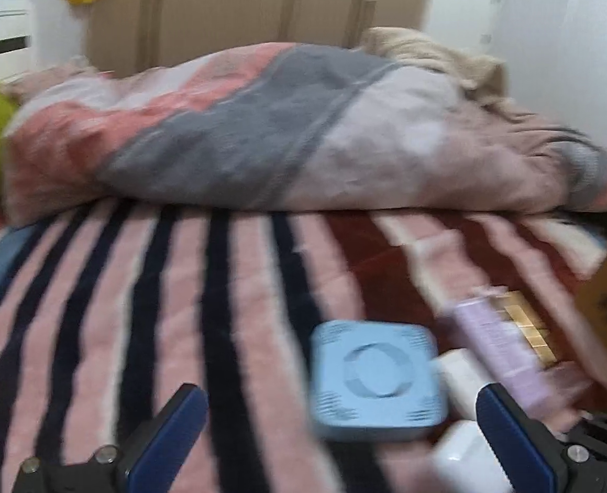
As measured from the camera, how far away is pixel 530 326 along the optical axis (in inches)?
9.71

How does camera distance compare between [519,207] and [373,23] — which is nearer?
[519,207]

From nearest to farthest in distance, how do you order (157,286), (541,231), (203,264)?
(157,286) < (203,264) < (541,231)

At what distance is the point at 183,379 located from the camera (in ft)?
0.669

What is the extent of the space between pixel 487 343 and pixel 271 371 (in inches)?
6.58

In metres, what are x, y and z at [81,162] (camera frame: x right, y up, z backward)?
(-0.283, 0.116, -0.329)

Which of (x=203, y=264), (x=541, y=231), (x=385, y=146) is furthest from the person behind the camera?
(x=541, y=231)

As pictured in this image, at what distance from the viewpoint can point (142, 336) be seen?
23.1 centimetres

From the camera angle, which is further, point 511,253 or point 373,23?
point 373,23

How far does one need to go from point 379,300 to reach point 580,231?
55.9cm

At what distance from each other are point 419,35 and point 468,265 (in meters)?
0.733

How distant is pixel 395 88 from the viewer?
47.3 cm

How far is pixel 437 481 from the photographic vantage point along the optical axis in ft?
0.488

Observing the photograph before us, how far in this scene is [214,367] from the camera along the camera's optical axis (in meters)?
0.214

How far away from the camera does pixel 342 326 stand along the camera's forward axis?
0.216 meters

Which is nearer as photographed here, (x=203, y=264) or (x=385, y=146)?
(x=203, y=264)

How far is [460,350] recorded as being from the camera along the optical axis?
22.1 centimetres

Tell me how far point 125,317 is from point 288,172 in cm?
23.8

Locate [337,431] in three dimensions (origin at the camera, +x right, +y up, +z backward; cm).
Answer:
(1.8, -10.7, -16.4)

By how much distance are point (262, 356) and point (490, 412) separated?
0.170m

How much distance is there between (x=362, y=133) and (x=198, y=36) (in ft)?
5.880

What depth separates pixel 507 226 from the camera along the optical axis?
16.54 inches

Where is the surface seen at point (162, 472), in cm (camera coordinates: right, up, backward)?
(-4.6, -6.5, -7.2)
